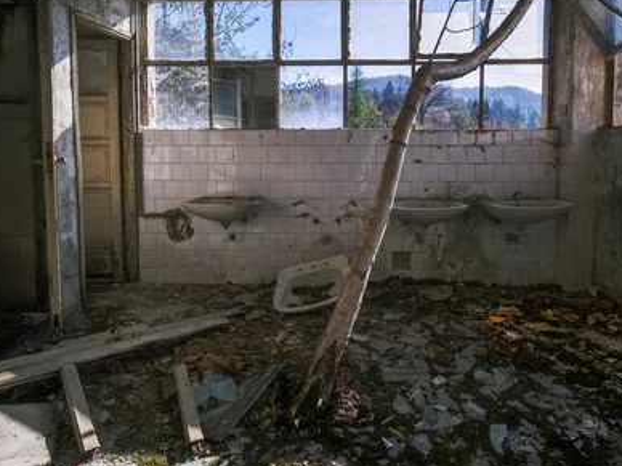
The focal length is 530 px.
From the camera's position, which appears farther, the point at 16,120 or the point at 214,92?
the point at 214,92

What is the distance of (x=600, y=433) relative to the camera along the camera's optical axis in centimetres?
237

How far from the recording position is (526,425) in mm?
2480

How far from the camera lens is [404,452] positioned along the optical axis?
2.29 meters

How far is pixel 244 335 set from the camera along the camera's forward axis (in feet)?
12.2

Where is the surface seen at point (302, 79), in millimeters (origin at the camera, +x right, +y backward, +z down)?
(-75, -4874, -1421)

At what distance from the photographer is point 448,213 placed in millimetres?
4230

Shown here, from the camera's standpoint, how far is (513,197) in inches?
184

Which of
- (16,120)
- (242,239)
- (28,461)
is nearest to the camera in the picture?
(28,461)

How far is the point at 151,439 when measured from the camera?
8.13 ft

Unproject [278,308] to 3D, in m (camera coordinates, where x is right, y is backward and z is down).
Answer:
(-0.26, -4.22, 0.60)

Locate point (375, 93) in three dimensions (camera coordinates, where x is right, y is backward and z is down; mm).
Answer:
(600, -4803, -1280)

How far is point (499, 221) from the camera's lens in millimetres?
4650

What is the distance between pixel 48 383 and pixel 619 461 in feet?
9.49

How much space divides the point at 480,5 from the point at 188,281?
3671mm

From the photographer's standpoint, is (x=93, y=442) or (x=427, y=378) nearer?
(x=93, y=442)

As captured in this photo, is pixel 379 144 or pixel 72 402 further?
pixel 379 144

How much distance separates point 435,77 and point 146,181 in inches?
128

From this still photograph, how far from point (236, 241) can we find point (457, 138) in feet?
7.32

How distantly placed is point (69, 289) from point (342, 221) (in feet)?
7.50

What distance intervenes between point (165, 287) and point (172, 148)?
4.21 feet

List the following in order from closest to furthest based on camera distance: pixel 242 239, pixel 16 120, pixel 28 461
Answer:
pixel 28 461 < pixel 16 120 < pixel 242 239

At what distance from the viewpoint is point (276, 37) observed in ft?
16.0
